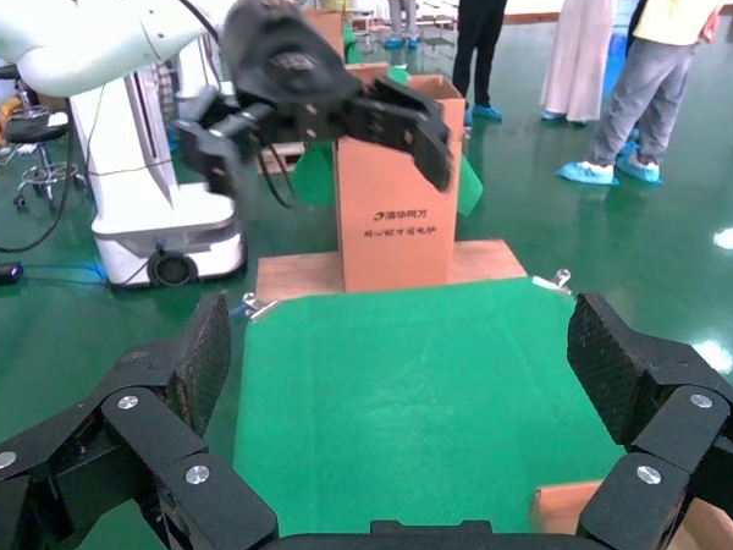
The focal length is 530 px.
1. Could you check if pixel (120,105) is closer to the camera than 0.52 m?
no
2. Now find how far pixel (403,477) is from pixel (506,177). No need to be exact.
2.1 m
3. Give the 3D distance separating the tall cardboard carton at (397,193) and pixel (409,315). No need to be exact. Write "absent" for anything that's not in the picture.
0.5 m
